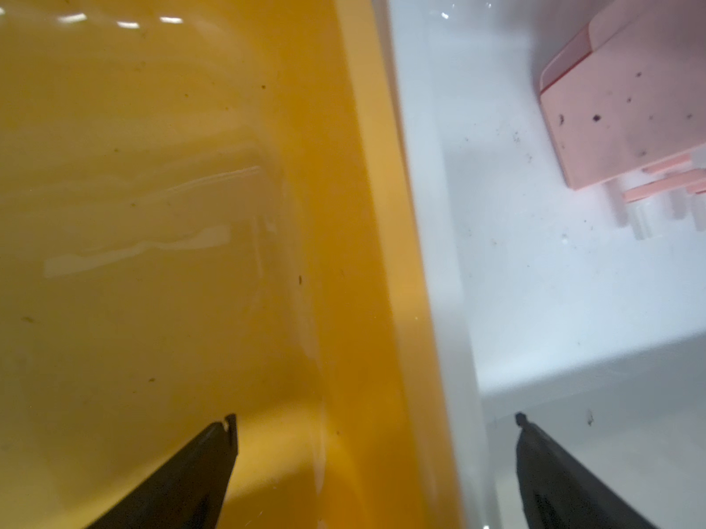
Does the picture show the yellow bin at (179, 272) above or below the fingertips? Above
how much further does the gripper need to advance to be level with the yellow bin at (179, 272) 3.2 cm
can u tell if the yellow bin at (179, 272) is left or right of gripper Left
